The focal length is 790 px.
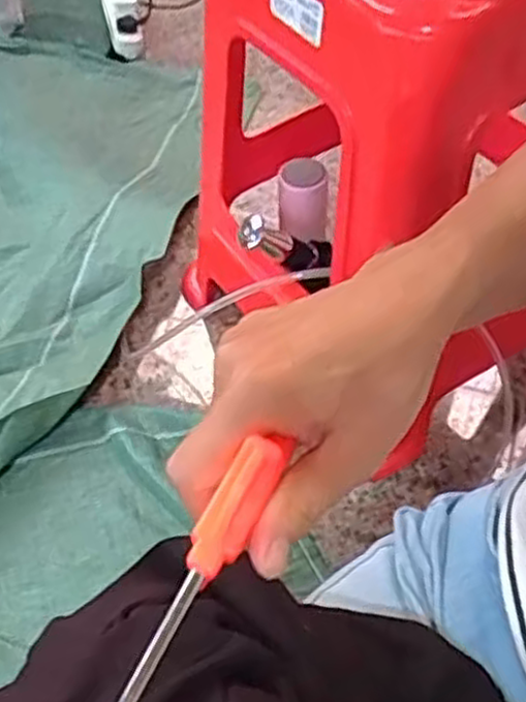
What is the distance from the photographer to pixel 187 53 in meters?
1.454

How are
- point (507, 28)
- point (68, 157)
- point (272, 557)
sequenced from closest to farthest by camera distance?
point (272, 557)
point (507, 28)
point (68, 157)

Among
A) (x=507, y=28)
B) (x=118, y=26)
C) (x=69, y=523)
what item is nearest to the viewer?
(x=507, y=28)

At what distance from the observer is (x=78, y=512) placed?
3.001ft

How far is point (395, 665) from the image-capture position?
0.399 meters

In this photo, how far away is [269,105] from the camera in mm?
1375

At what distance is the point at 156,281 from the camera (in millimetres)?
1109

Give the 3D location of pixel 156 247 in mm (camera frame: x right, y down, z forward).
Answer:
(-149, -141, 1116)

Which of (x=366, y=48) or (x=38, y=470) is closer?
(x=366, y=48)

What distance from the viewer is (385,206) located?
0.700 m

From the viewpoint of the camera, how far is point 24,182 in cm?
120.6

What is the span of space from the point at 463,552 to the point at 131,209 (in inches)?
32.82

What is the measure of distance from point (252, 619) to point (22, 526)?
591 mm

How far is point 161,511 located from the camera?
90.2cm

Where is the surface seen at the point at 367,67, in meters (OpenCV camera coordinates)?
(0.081, -0.220, 0.659)

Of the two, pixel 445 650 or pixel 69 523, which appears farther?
pixel 69 523

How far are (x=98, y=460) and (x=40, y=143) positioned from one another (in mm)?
539

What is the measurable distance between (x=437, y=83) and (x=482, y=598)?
1.322ft

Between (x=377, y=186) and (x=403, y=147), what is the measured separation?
0.042m

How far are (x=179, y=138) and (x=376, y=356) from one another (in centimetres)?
108.6

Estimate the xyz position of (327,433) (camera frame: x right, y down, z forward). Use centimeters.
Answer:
(2.4, 3.2, 30.4)

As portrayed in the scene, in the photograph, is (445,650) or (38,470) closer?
(445,650)

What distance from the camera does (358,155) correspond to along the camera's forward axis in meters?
0.710
